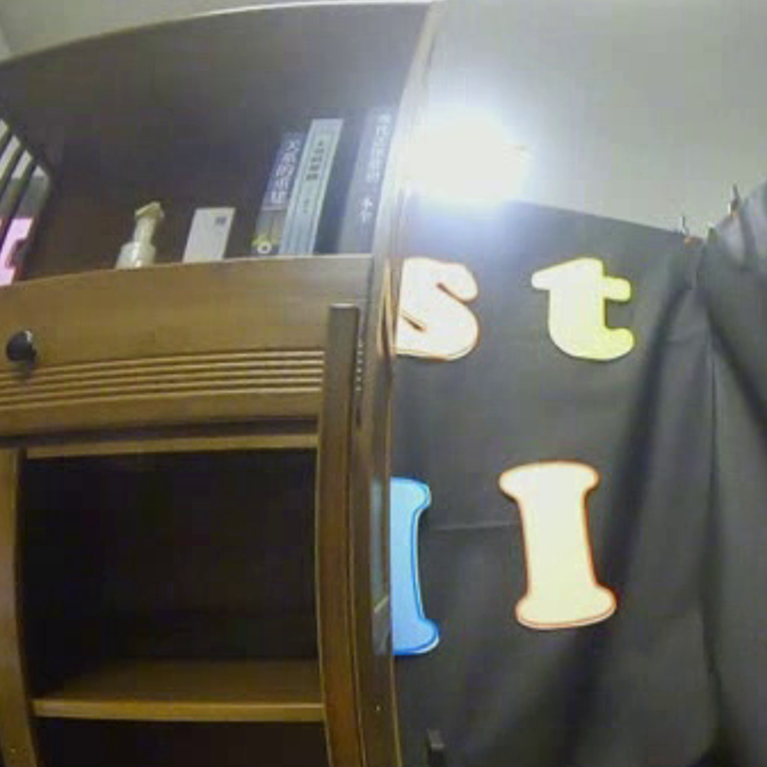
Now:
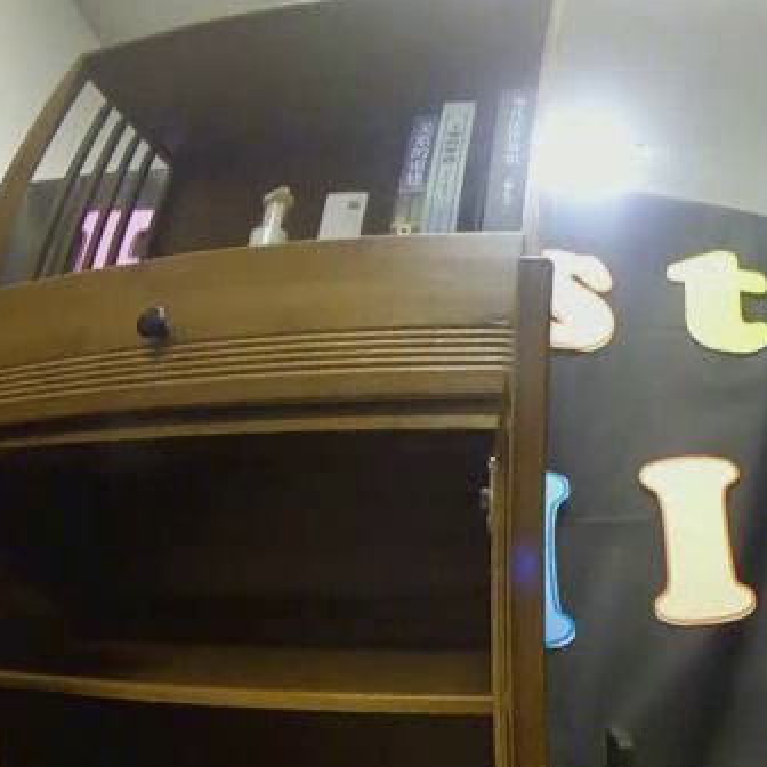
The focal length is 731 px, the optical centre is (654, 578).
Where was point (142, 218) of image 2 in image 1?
[21, 226]
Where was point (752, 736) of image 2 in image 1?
[618, 735]
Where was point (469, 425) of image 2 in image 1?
[305, 445]
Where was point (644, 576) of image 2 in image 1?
[506, 581]
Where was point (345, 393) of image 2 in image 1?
[197, 415]
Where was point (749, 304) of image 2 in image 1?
[612, 311]
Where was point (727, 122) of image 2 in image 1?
[608, 130]
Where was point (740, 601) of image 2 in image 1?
[600, 604]
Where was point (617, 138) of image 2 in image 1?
[498, 146]
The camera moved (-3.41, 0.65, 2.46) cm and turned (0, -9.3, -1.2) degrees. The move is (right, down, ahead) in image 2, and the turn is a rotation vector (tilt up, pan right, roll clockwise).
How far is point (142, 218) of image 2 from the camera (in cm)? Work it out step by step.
Match in image 1: (21, 226)
Lens distortion: too large to triangulate
Depth by eye ≈ 70.3 cm
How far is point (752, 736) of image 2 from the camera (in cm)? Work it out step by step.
Match in image 1: (618, 735)
Lens distortion: too large to triangulate
Depth by eye ≈ 123.6 cm
